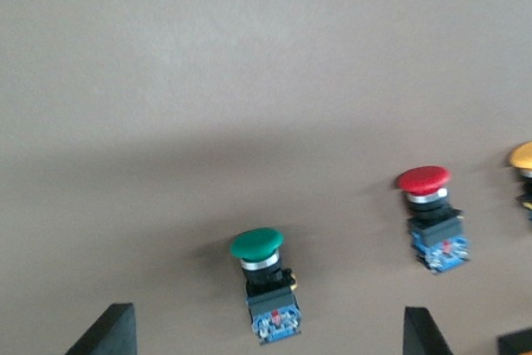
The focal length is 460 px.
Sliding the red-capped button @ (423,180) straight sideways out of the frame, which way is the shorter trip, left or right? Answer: right
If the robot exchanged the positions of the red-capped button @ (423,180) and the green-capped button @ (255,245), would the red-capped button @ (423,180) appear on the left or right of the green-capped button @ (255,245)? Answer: left
